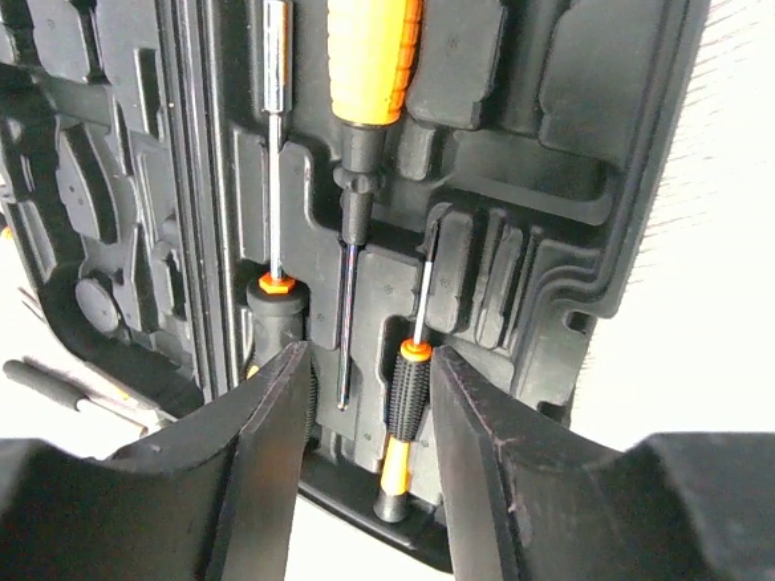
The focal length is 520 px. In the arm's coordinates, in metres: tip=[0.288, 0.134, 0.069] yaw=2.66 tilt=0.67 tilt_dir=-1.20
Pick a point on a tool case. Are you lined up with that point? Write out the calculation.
Tool case: at (113, 81)
Where the gripper would land if it went straight down: (421, 309)
Gap right in the image ≈ -0.134 m
Gap up in the image ≈ 0.068 m
Image right, in the arm's axes = (cos(yaw), sin(yaw)) = (cos(2.66), sin(2.66)) = (-0.886, 0.463)
Image up, in the arm's axes = (-sin(yaw), cos(yaw)) = (-0.463, -0.886)
Move = gap right × image right + gap up × image up = -0.134 × (-0.886, 0.463) + 0.068 × (-0.463, -0.886) = (0.087, -0.122) m
New position = tip + move = (0.288, 0.134) + (0.087, -0.122) = (0.375, 0.012) m
Length of the move = √(0.087² + (-0.122)²) = 0.150 m
Lined up (within 0.02 m)? 0.150 ≥ 0.02, so no
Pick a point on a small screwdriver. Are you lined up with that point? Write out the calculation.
Small screwdriver: at (412, 380)
Where the gripper would land if it went straight down: (421, 309)
Gap right in the image ≈ -0.003 m
Gap up in the image ≈ -0.029 m
Image right, in the arm's axes = (cos(yaw), sin(yaw)) = (cos(2.66), sin(2.66)) = (-0.886, 0.463)
Image up, in the arm's axes = (-sin(yaw), cos(yaw)) = (-0.463, -0.886)
Move = gap right × image right + gap up × image up = -0.003 × (-0.886, 0.463) + (-0.029) × (-0.463, -0.886) = (0.016, 0.024) m
New position = tip + move = (0.288, 0.134) + (0.016, 0.024) = (0.304, 0.158) m
Length of the move = √(0.016² + 0.024²) = 0.029 m
Lined up (within 0.02 m)? 0.029 ≥ 0.02, so no
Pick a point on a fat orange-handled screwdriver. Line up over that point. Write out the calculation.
Fat orange-handled screwdriver: at (373, 3)
Where the gripper would land if it went straight down: (421, 309)
Gap right in the image ≈ -0.012 m
Gap up in the image ≈ 0.091 m
Image right, in the arm's axes = (cos(yaw), sin(yaw)) = (cos(2.66), sin(2.66)) = (-0.886, 0.463)
Image up, in the arm's axes = (-sin(yaw), cos(yaw)) = (-0.463, -0.886)
Move = gap right × image right + gap up × image up = -0.012 × (-0.886, 0.463) + 0.091 × (-0.463, -0.886) = (-0.032, -0.086) m
New position = tip + move = (0.288, 0.134) + (-0.032, -0.086) = (0.256, 0.048) m
Length of the move = √((-0.032)² + (-0.086)²) = 0.092 m
Lined up before the move (within 0.02 m)? 0.092 ≥ 0.02, so no
